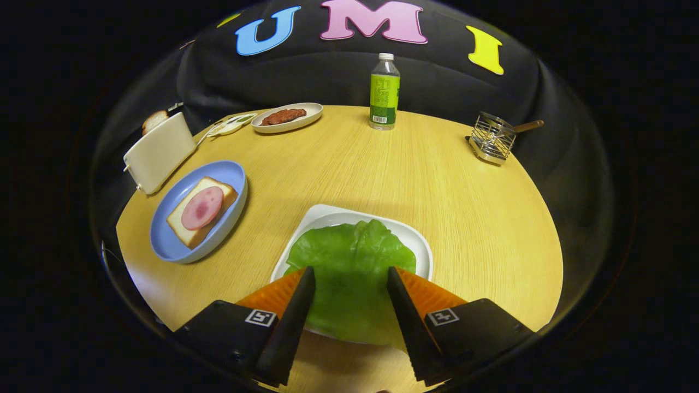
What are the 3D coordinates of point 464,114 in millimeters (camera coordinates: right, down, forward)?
(410, -378, 488)

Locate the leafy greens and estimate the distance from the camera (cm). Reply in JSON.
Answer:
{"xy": [351, 275], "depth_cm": 13.8}

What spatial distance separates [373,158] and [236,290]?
29.2 cm

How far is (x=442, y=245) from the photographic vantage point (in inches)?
6.95

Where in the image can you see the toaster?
[158, 153]

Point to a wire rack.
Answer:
(493, 137)

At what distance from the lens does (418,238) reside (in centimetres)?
17.2

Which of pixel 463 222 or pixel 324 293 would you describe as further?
pixel 463 222

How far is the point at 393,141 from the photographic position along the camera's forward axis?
34.4 centimetres

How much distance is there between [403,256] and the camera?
15.2 centimetres

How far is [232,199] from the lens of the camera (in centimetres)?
20.0

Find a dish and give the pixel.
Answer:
[311, 112]

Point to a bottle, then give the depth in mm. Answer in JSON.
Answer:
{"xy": [384, 93], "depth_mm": 288}

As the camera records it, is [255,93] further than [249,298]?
Yes

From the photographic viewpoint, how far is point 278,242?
178 millimetres

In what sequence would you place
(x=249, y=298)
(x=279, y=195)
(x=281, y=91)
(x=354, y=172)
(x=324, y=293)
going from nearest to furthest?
(x=249, y=298)
(x=324, y=293)
(x=279, y=195)
(x=354, y=172)
(x=281, y=91)

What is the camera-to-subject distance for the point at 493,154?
28.6cm

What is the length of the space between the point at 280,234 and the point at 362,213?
96mm

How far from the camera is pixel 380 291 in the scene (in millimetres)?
130

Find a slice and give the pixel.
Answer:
(154, 120)

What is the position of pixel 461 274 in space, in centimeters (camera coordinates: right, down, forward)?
(11.3, 8.5, 15.0)

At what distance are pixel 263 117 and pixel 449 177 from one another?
0.517m
